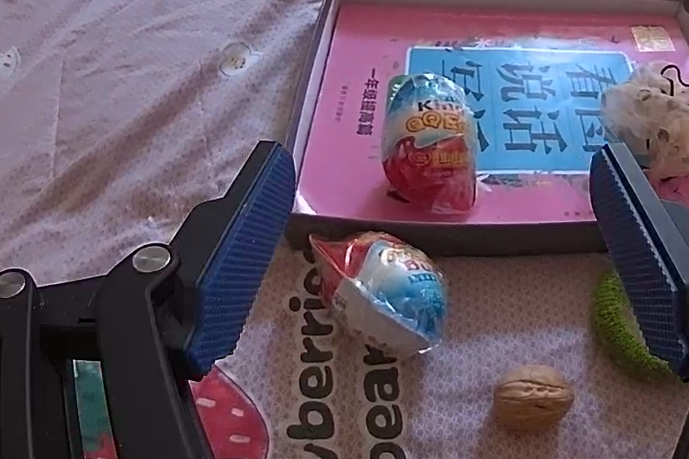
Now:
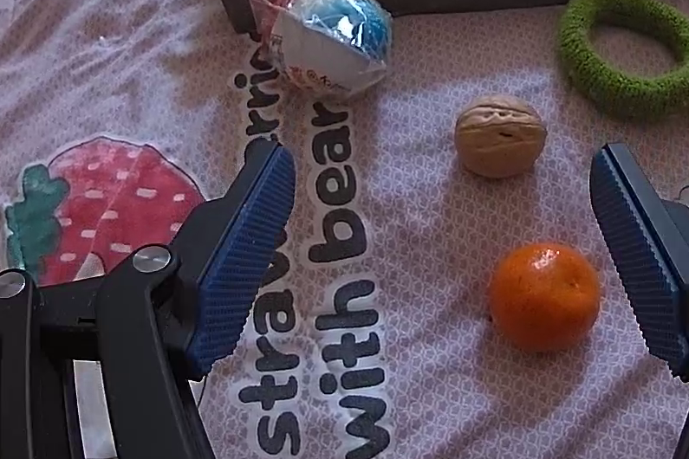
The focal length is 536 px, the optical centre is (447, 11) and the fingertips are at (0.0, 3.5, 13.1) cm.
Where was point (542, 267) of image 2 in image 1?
out of view
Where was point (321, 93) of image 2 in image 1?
[377, 346]
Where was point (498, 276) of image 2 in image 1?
out of view
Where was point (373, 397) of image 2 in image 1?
out of view
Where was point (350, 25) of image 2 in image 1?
[414, 307]
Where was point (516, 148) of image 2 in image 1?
[548, 416]
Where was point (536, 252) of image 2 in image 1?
out of view
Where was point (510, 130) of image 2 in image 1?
[545, 403]
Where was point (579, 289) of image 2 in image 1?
out of view
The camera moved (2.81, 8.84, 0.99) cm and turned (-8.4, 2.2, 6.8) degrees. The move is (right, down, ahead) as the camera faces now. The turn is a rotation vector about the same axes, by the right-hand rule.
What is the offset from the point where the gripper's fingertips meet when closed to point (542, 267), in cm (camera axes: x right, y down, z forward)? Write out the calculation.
Match in image 1: out of view, so can't triangulate
Estimated depth ≈ 15.9 cm
Right of the camera ≈ 3.1 cm
Down from the camera ≈ 8.4 cm
From the fingertips = (right, down, depth) − fingertips = (3.1, 8.4, 15.9) − (0.0, 3.5, 13.1) = (3.1, 4.9, 2.8) cm
Between the fingers? no
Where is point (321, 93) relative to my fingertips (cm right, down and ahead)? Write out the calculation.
Match in image 1: (377, 346)
Lens distortion: too large to triangulate
Estimated depth ≈ 21.2 cm
Right of the camera ≈ -5.1 cm
Down from the camera ≈ 3.4 cm
From the fingertips = (right, down, depth) − fingertips = (-5.1, 3.4, 21.2) − (0.0, 3.5, 13.1) = (-5.1, -0.1, 8.1) cm
Between the fingers? no
